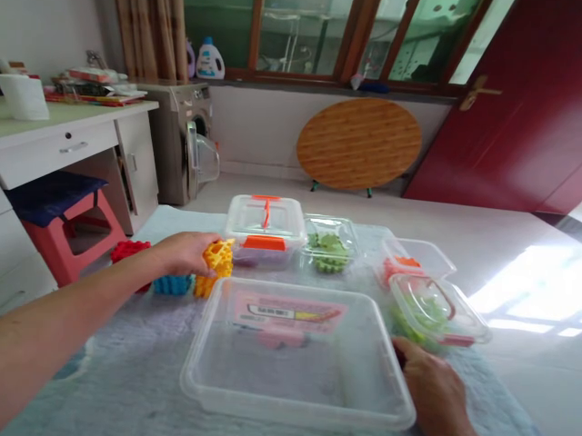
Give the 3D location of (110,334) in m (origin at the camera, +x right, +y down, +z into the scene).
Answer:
(-0.253, 0.218, 0.374)

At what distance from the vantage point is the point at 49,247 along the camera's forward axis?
0.809m

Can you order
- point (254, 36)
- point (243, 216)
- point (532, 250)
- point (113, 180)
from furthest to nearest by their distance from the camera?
point (532, 250) → point (254, 36) → point (113, 180) → point (243, 216)

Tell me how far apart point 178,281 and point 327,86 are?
203.6cm

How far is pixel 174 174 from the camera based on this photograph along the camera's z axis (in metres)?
1.536

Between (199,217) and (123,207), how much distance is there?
72.0 centimetres

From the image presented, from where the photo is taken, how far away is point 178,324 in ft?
1.332

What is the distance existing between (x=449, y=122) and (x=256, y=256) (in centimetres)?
196.1

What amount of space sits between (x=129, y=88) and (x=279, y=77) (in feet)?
3.892

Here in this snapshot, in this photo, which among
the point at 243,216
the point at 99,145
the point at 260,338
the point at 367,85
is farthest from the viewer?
the point at 367,85

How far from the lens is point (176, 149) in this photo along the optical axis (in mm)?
1405

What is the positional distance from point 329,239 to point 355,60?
1876 millimetres

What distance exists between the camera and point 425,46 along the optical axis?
78.87 inches

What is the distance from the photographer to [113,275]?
263 mm

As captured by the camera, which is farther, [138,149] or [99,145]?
[138,149]

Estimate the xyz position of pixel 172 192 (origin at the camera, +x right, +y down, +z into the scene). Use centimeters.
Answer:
(-73.5, -20.6, 165.4)

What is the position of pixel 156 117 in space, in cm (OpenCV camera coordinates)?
(-66.4, -66.3, 128.6)

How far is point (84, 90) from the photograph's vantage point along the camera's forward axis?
90.4 centimetres

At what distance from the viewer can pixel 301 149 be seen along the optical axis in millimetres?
2043

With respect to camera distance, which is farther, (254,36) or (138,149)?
(254,36)

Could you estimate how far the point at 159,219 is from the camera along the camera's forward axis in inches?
25.40

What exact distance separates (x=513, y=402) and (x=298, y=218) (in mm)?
424

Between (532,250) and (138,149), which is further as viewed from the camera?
(532,250)
